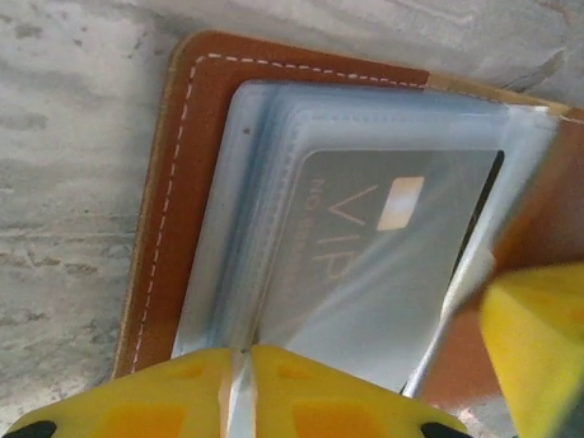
Where does the brown stitched cover near [568, 213] sit, left or right, with respect to the gripper? Right
how far ahead of the gripper tips is the brown stitched cover near [568, 213] along its axis
Answer in m. About 0.065 m
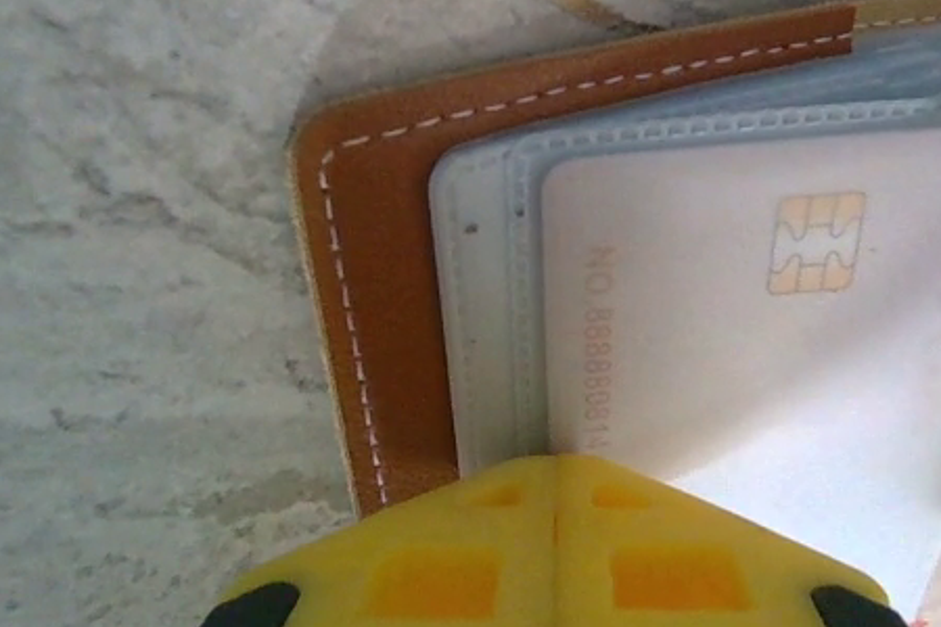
Where does the brown card holder near [366, 155] sit, left or right, with respect to the gripper? Left
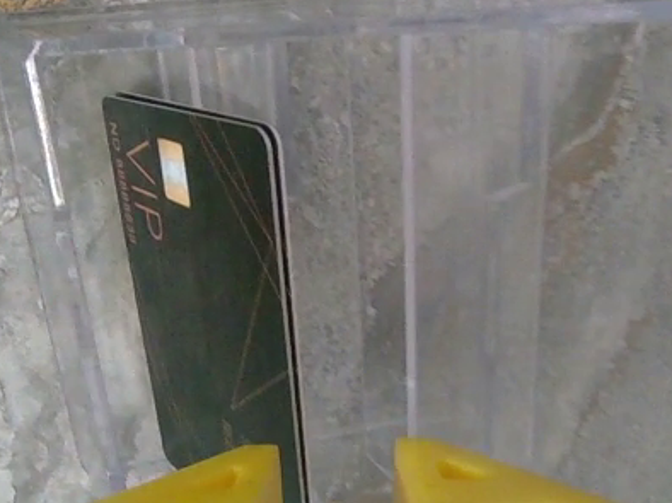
Where does the dark card near [195, 171] sit, left or right, with respect to the gripper? Left
